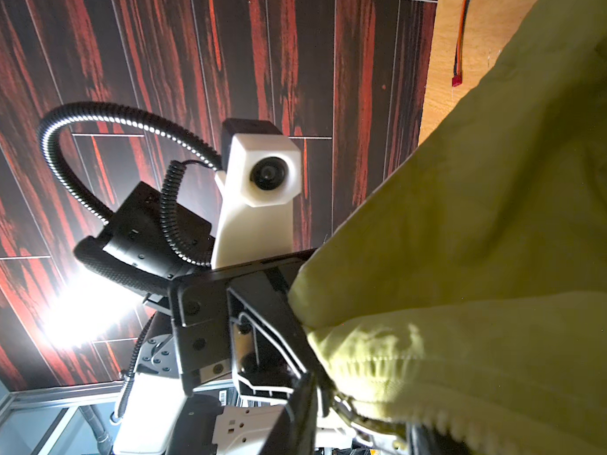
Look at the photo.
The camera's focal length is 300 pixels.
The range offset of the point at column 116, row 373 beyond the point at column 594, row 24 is 73cm.
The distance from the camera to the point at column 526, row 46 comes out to 16cm.
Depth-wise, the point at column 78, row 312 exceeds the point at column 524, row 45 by 60cm.
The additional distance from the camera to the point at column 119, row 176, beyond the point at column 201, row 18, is 12cm.
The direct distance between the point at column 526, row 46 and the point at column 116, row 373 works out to 103cm.
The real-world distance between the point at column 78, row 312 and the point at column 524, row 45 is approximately 92cm.
